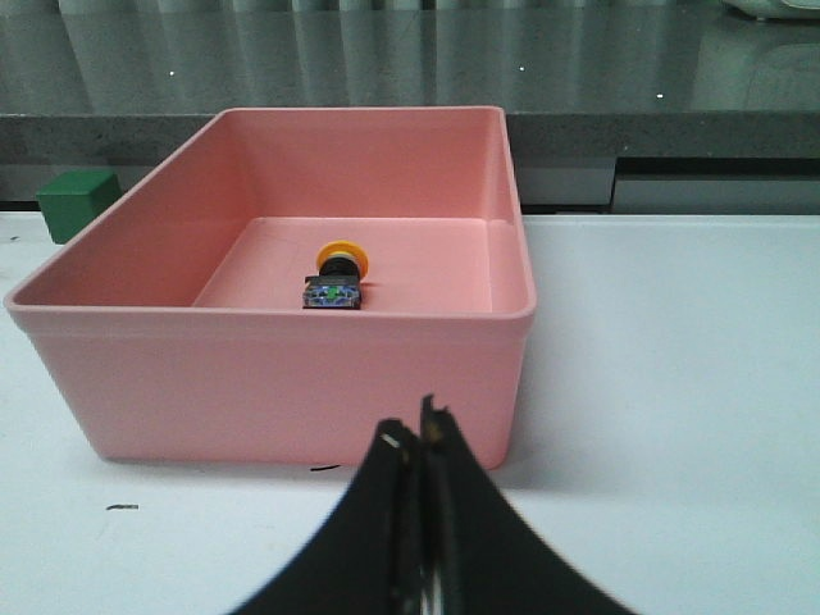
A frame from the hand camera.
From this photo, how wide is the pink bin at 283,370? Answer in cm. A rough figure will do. 24
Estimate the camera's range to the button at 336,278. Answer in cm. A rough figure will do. 43
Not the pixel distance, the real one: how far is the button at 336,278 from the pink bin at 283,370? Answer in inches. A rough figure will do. 6
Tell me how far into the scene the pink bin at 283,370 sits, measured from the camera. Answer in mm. 288
